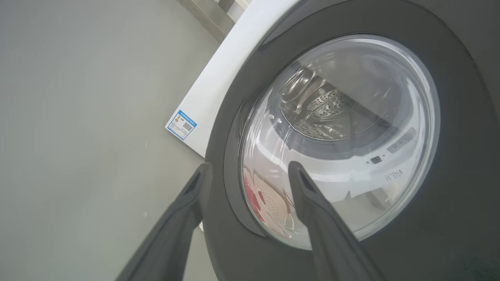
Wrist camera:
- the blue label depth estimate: 0.614 m
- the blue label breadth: 0.068 m
